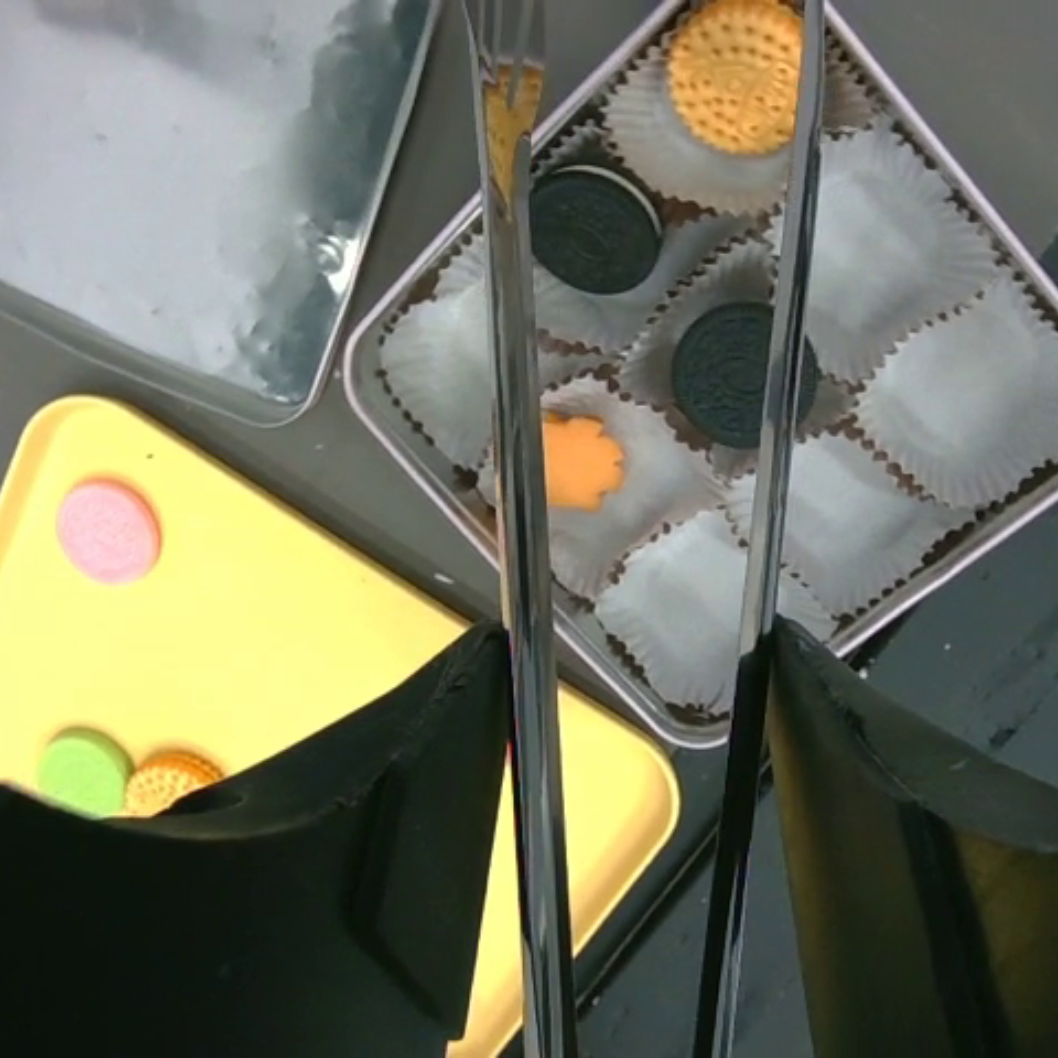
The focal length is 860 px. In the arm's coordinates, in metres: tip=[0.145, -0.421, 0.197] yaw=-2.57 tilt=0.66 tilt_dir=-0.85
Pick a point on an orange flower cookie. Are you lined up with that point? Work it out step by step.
Orange flower cookie: at (583, 457)
Where the gripper would land if lowered straight down: (693, 486)
Offset right in the picture ≈ -0.038 m
Offset up in the picture ≈ 0.010 m
Picture right, in the arm's axes = (cos(yaw), sin(yaw)) = (cos(-2.57), sin(-2.57)) = (-0.841, -0.541)
Picture up, in the arm's axes = (-sin(yaw), cos(yaw)) = (0.541, -0.841)
Move = offset right * picture right + offset up * picture up = -0.038 * (-0.841, -0.541) + 0.010 * (0.541, -0.841) = (0.037, 0.012) m
Goal = tip + move = (0.145, -0.421) + (0.037, 0.012) = (0.182, -0.409) m
Length of the move = sqrt(0.037^2 + 0.012^2) = 0.039 m
Lined up (within 0.02 m)? 0.039 >= 0.02, so no
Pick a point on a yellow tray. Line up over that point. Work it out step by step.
Yellow tray: at (258, 633)
Where the gripper would land if lowered straight down: (693, 486)
Offset right in the picture ≈ -0.185 m
Offset up in the picture ≈ -0.069 m
Picture right, in the arm's axes = (cos(yaw), sin(yaw)) = (cos(-2.57), sin(-2.57)) = (-0.841, -0.541)
Picture up, in the arm's axes = (-sin(yaw), cos(yaw)) = (0.541, -0.841)
Move = offset right * picture right + offset up * picture up = -0.185 * (-0.841, -0.541) + (-0.069) * (0.541, -0.841) = (0.118, 0.158) m
Goal = tip + move = (0.145, -0.421) + (0.118, 0.158) = (0.263, -0.263) m
Length of the move = sqrt(0.118^2 + 0.158^2) = 0.197 m
Lined up already (within 0.02 m)? 0.197 >= 0.02, so no
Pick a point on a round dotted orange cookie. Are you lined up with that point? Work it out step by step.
Round dotted orange cookie: at (735, 56)
Where the gripper would land if lowered straight down: (693, 486)
Offset right in the picture ≈ 0.014 m
Offset up in the picture ≈ 0.133 m
Picture right, in the arm's axes = (cos(yaw), sin(yaw)) = (cos(-2.57), sin(-2.57)) = (-0.841, -0.541)
Picture up, in the arm's axes = (-sin(yaw), cos(yaw)) = (0.541, -0.841)
Move = offset right * picture right + offset up * picture up = 0.014 * (-0.841, -0.541) + 0.133 * (0.541, -0.841) = (0.060, -0.119) m
Goal = tip + move = (0.145, -0.421) + (0.060, -0.119) = (0.205, -0.540) m
Length of the move = sqrt(0.060^2 + (-0.119)^2) = 0.133 m
Lined up (within 0.02 m)? 0.133 >= 0.02, so no
